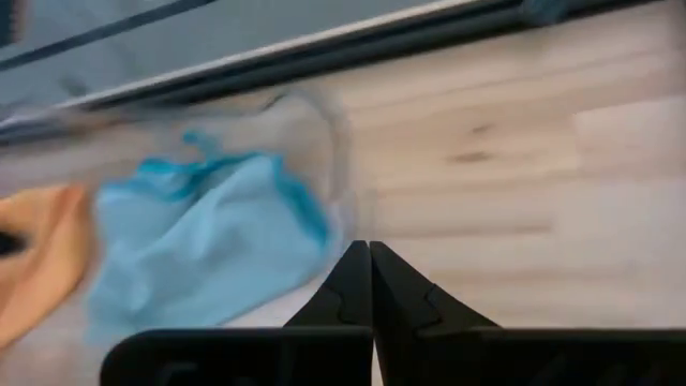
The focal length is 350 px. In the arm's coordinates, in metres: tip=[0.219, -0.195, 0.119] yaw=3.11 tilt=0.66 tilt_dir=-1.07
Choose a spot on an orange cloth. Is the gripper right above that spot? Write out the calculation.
Orange cloth: at (44, 213)
Spot straight below the gripper: (428, 260)
Error right in the image ≈ -0.362 m
Error up in the image ≈ 0.043 m
Image right, in the arm's axes = (cos(yaw), sin(yaw)) = (cos(3.11), sin(3.11)) = (-1.000, 0.032)
Image up, in the arm's axes = (-sin(yaw), cos(yaw)) = (-0.032, -1.000)
Move = error right × image right + error up × image up = -0.362 × (-1.000, 0.032) + 0.043 × (-0.032, -1.000) = (0.361, -0.055) m
Target = tip + move = (0.219, -0.195) + (0.361, -0.055) = (0.580, -0.250) m
Length of the move = √(0.361² + (-0.055)²) = 0.365 m
Lined up (within 0.02 m)? 0.365 ≥ 0.02, so no
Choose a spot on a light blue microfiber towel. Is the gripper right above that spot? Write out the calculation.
Light blue microfiber towel: at (212, 226)
Spot straight below the gripper: (428, 260)
Error right in the image ≈ -0.142 m
Error up in the image ≈ 0.022 m
Image right, in the arm's axes = (cos(yaw), sin(yaw)) = (cos(3.11), sin(3.11)) = (-1.000, 0.032)
Image up, in the arm's axes = (-sin(yaw), cos(yaw)) = (-0.032, -1.000)
Move = error right × image right + error up × image up = -0.142 × (-1.000, 0.032) + 0.022 × (-0.032, -1.000) = (0.141, -0.027) m
Target = tip + move = (0.219, -0.195) + (0.141, -0.027) = (0.360, -0.222) m
Length of the move = √(0.141² + (-0.027)²) = 0.144 m
Lined up (within 0.02 m)? 0.144 ≥ 0.02, so no
